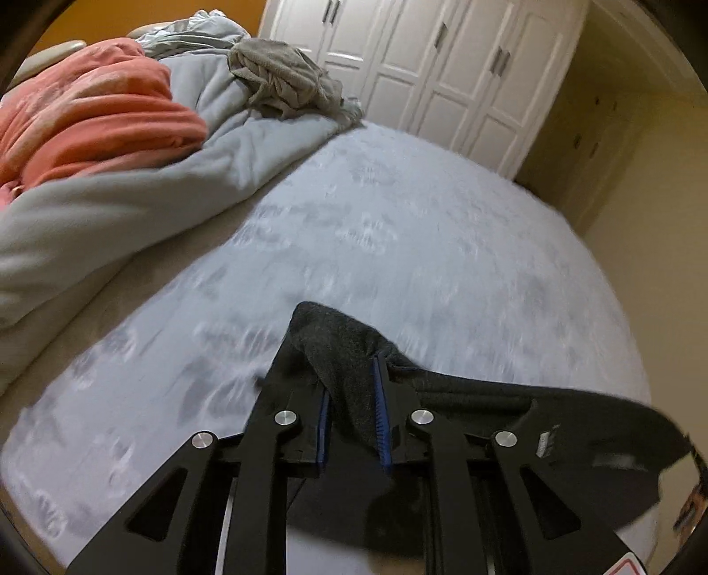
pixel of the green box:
Can't see any green box.
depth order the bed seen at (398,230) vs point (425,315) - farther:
The bed seen at (398,230).
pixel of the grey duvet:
(133,186)
